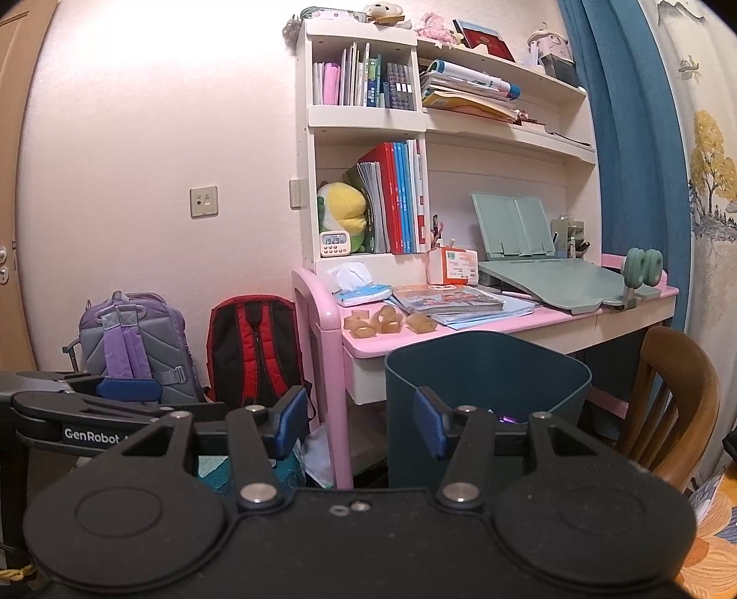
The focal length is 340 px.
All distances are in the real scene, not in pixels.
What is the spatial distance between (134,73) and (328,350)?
3.567 ft

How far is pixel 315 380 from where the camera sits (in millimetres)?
1021

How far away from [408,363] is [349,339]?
0.103 meters

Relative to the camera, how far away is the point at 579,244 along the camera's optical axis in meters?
1.168

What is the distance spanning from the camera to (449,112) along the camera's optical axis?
824 millimetres

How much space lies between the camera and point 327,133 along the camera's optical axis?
78.4 centimetres

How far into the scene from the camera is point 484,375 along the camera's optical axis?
520 millimetres

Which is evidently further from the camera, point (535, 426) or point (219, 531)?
point (535, 426)

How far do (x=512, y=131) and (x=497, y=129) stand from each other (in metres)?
0.066

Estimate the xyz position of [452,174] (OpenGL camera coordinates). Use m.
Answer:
(0.295, 0.457, -1.057)

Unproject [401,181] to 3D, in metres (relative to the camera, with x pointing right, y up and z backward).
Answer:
(0.094, 0.322, -0.807)

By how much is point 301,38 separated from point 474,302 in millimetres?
844

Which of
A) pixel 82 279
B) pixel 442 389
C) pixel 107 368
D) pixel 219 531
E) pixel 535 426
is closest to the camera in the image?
pixel 219 531

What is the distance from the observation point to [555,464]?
0.198ft

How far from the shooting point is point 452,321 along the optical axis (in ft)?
1.842

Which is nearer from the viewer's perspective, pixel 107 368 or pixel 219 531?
pixel 219 531

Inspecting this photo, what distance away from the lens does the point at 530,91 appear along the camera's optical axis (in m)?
1.013

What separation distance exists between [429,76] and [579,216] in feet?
2.854

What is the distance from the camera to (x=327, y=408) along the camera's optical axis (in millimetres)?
578

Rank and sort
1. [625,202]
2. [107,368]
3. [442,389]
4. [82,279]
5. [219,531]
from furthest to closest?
[625,202] > [82,279] > [107,368] > [442,389] > [219,531]

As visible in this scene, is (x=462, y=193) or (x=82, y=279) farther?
(x=462, y=193)

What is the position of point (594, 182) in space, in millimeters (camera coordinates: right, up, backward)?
(918, 515, -1074)

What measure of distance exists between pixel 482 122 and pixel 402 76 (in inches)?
10.73
